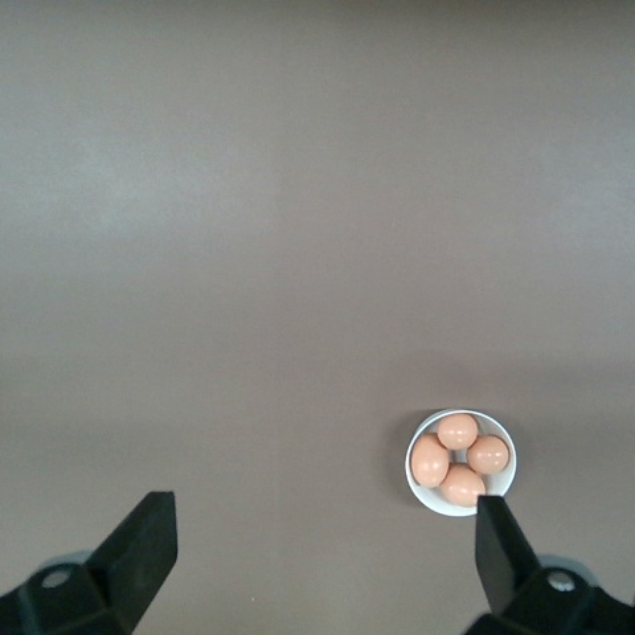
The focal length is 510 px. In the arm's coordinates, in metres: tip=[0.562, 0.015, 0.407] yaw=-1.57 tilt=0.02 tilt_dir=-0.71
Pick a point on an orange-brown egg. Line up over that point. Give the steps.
Orange-brown egg: at (462, 486)
Spot straight below the gripper: (346, 336)
Gap right in the image ≈ 0.117 m
Gap up in the image ≈ -0.149 m
Image right, in the arm's axes = (cos(yaw), sin(yaw)) = (cos(-1.57), sin(-1.57)) = (0.001, -1.000)
Image up, in the arm's axes = (-sin(yaw), cos(yaw)) = (1.000, 0.001)
Move = gap right × image right + gap up × image up = 0.117 × (0.001, -1.000) + (-0.149) × (1.000, 0.001) = (-0.149, -0.117) m
Goal = tip + move = (0.562, 0.015) + (-0.149, -0.117) = (0.413, -0.102) m
Length of the move = √((-0.149)² + (-0.117)²) = 0.189 m
Lined up to begin with (within 0.02 m)? 0.189 ≥ 0.02, so no
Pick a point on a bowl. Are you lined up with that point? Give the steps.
Bowl: at (498, 483)
Spot straight below the gripper: (346, 336)
Gap right in the image ≈ 0.160 m
Gap up in the image ≈ -0.158 m
Image right, in the arm's axes = (cos(yaw), sin(yaw)) = (cos(-1.57), sin(-1.57)) = (0.001, -1.000)
Image up, in the arm's axes = (-sin(yaw), cos(yaw)) = (1.000, 0.001)
Move = gap right × image right + gap up × image up = 0.160 × (0.001, -1.000) + (-0.158) × (1.000, 0.001) = (-0.158, -0.160) m
Goal = tip + move = (0.562, 0.015) + (-0.158, -0.160) = (0.404, -0.145) m
Length of the move = √((-0.158)² + (-0.160)²) = 0.225 m
Lined up (within 0.02 m)? 0.225 ≥ 0.02, so no
